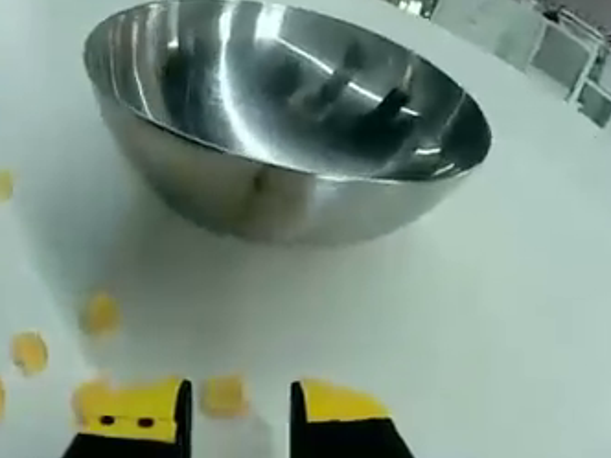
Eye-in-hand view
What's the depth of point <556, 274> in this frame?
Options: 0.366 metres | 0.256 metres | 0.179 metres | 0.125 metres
0.256 metres
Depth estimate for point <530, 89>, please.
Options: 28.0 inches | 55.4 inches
28.0 inches
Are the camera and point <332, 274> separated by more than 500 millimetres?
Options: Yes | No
No
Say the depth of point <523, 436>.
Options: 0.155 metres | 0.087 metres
0.155 metres
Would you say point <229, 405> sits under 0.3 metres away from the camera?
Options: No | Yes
Yes
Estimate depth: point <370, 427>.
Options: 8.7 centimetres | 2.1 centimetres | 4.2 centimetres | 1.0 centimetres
8.7 centimetres
